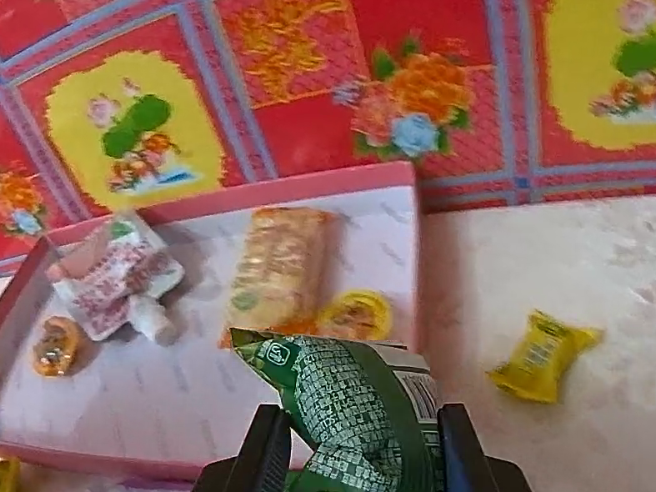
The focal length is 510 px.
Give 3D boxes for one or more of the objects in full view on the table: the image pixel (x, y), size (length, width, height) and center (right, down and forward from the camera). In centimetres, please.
1. yellow wrapped candy: [548, 346], [4.3, 2.8, 1.6], [8.6, 4.2, 18.4] cm

